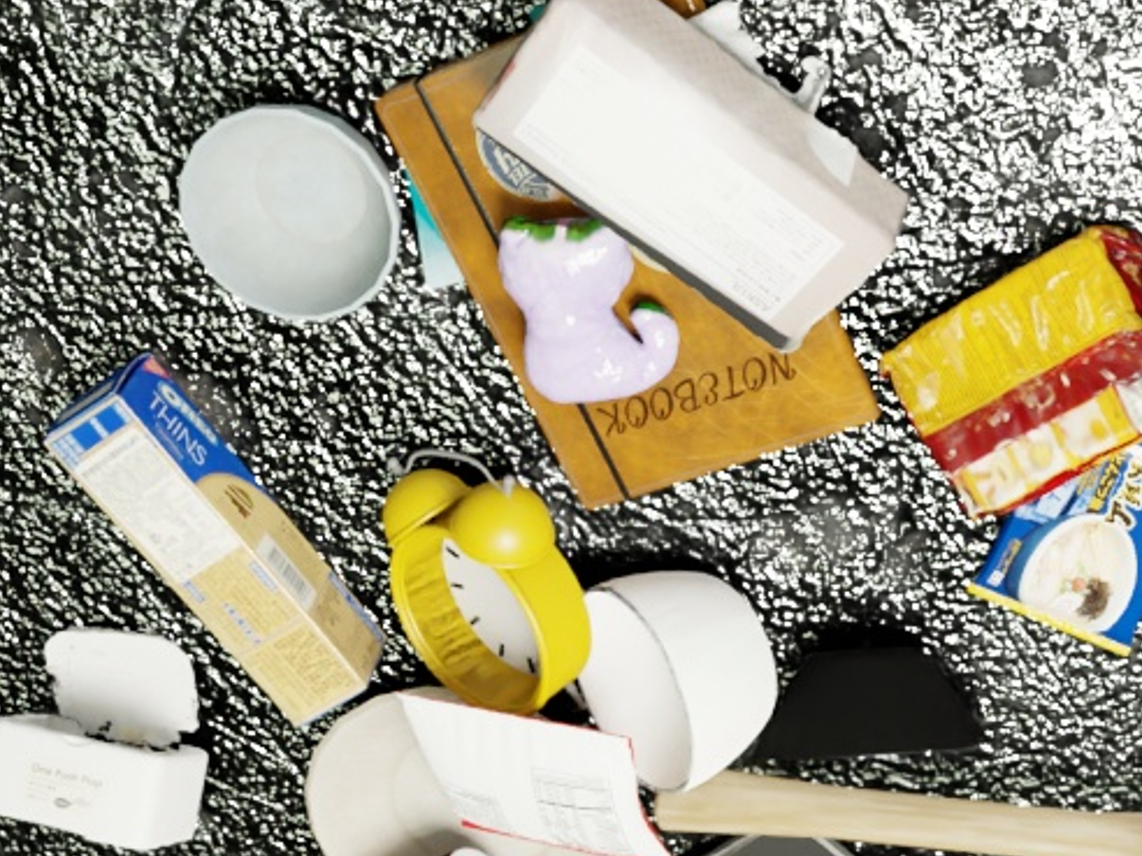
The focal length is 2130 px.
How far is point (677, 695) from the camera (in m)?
1.064
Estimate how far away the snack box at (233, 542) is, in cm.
112.8
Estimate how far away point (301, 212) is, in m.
0.995
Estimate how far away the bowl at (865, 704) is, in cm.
110.3
